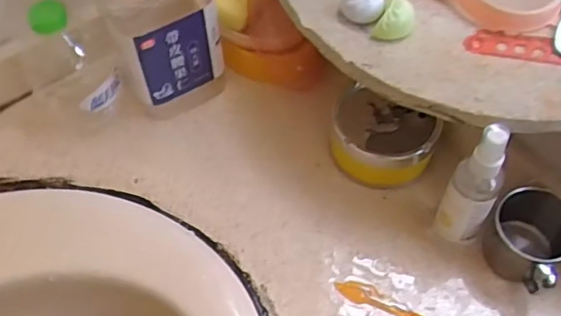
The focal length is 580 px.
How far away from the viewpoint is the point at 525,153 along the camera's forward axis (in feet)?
1.653

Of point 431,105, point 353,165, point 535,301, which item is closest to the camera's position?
point 431,105

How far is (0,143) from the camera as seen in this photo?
594 millimetres

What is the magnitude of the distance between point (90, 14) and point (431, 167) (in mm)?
374

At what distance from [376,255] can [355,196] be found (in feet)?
0.209

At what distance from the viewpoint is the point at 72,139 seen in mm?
594

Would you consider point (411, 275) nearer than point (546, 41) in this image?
No

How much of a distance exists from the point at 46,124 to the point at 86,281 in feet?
0.630

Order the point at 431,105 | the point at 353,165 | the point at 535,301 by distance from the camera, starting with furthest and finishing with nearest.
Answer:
1. the point at 353,165
2. the point at 535,301
3. the point at 431,105

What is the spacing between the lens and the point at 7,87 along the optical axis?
607 mm

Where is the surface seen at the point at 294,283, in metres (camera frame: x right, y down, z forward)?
(0.013, 0.110, 0.502)

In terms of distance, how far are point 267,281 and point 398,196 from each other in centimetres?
15.0

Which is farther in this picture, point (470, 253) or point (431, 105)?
point (470, 253)

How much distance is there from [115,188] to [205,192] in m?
0.088

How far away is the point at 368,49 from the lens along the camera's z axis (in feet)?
1.510

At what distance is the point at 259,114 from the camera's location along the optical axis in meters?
0.607

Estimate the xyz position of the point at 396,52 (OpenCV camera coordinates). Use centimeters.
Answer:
(8.9, -8.0, 45.8)

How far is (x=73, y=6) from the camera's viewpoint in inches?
23.71

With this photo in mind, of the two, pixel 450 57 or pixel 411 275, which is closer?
pixel 450 57

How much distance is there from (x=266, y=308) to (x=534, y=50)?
296 mm

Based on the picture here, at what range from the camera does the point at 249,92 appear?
62.6 cm

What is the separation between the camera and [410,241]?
52.8cm

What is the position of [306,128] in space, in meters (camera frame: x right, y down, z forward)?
(0.026, -0.029, 0.595)
